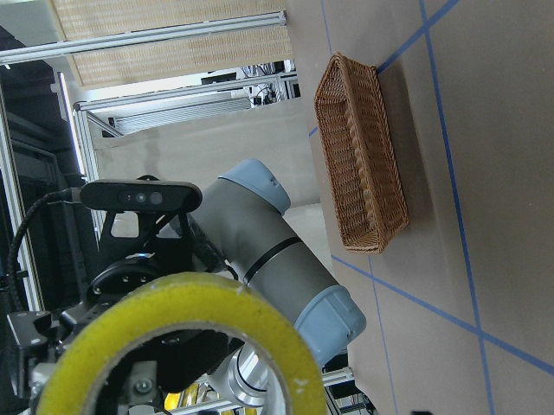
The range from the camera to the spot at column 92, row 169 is 181.2 centimeters.
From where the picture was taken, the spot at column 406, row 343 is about 77.2 centimeters away.
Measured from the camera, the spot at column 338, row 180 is 85.3 centimeters away.
